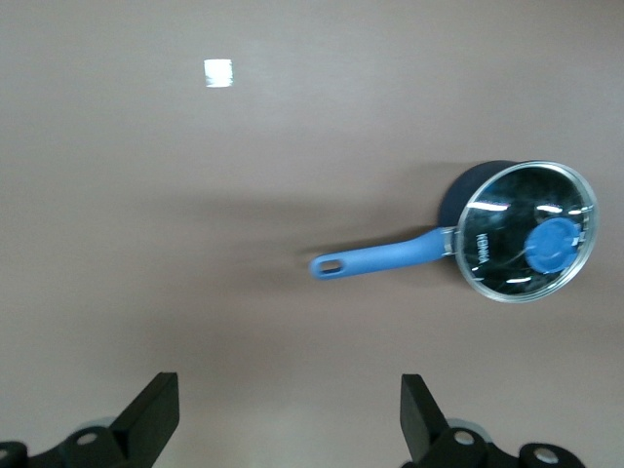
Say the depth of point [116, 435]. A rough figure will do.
~11 centimeters

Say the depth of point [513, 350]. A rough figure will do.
~58 centimeters

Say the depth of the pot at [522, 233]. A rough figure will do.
~43 centimeters

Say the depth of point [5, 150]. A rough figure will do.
~46 centimeters

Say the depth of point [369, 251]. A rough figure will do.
~43 centimeters

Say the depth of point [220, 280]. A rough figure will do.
~52 centimeters

